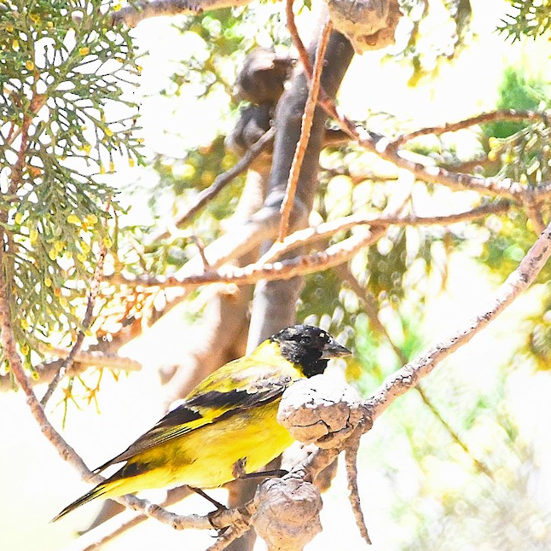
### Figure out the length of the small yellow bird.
11.8 cm.

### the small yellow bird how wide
3.7 cm.

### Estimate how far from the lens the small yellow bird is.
60.4 cm.

